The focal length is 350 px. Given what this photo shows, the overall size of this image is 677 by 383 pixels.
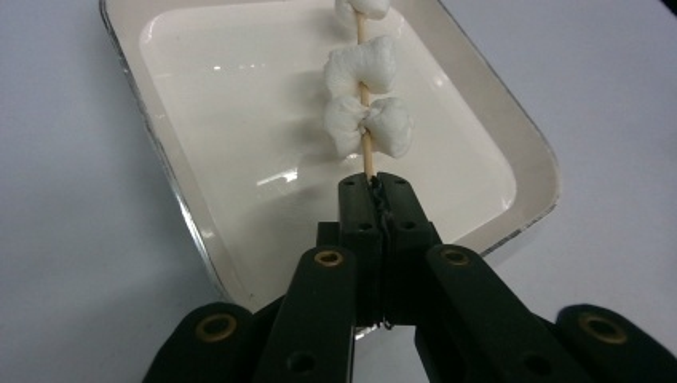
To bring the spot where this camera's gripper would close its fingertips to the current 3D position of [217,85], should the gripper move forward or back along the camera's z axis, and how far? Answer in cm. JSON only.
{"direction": "forward", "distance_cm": 2.1}

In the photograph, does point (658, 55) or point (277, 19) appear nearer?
point (277, 19)

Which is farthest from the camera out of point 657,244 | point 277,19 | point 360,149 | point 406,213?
point 657,244

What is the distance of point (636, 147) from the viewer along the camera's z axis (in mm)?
215

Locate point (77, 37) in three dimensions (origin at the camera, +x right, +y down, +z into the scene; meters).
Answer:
(-0.096, -0.057, 0.126)

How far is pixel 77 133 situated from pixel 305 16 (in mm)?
110

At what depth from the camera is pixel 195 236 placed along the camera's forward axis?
0.091 m

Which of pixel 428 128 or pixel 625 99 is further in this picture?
pixel 625 99

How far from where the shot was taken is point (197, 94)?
13.0cm

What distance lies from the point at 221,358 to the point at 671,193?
0.872ft

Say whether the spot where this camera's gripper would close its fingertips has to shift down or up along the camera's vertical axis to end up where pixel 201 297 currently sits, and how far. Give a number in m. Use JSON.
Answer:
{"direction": "down", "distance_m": 0.024}

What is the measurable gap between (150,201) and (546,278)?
6.18 inches

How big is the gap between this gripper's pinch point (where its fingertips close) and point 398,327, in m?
0.040

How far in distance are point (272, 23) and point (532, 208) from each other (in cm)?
14.2

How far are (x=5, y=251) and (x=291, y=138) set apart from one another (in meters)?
0.090

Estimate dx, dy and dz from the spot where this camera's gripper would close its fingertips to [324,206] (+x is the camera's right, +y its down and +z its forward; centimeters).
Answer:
(-1.5, -0.2, 1.2)

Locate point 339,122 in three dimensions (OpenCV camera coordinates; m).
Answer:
(0.000, -0.020, 0.101)

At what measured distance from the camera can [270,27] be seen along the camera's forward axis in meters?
0.156

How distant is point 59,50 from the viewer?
0.121 meters

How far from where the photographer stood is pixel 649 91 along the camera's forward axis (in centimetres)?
25.3

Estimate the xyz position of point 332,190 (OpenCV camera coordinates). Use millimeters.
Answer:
(-2, 0, 130)

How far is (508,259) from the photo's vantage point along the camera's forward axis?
5.71 inches

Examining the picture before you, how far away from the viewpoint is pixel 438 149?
0.156m

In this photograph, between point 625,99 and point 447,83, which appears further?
point 625,99

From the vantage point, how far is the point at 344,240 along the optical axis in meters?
0.079

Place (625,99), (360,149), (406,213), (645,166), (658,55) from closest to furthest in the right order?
(406,213), (360,149), (645,166), (625,99), (658,55)
